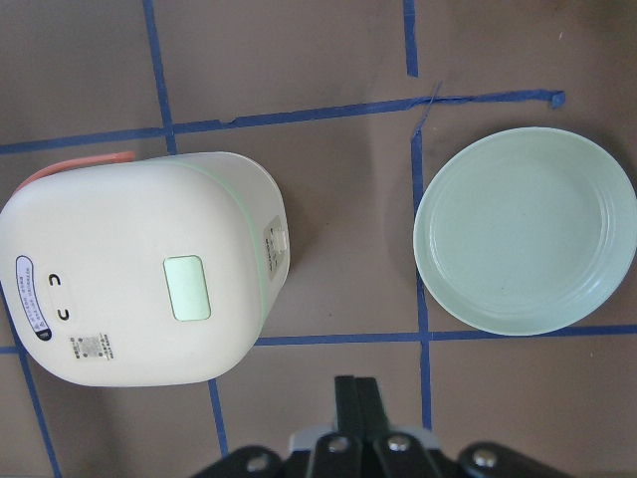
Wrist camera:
Query: Not the pixel distance, the real one: how far is the point at 489,172 from the point at 66,227 in millimeters? Reply in plain English.
Result: Somewhere around 347 mm.
Query: Which is farther out, the point at 66,227 or the point at 384,355? Reply in plain English.
Result: The point at 384,355 is the farther one.
Query: For the point at 446,144 and the point at 150,348, which is farther from the camera? Reply in plain English.
Result: Farther: the point at 446,144
Query: What distance is the point at 52,428 from the camera at in millimeters? Reply in plain English.
Result: Approximately 589 mm.
Query: Could you work out the distance between the point at 52,428 and the point at 88,85 in millimeters? Reply in plain English.
Result: Approximately 434 mm.
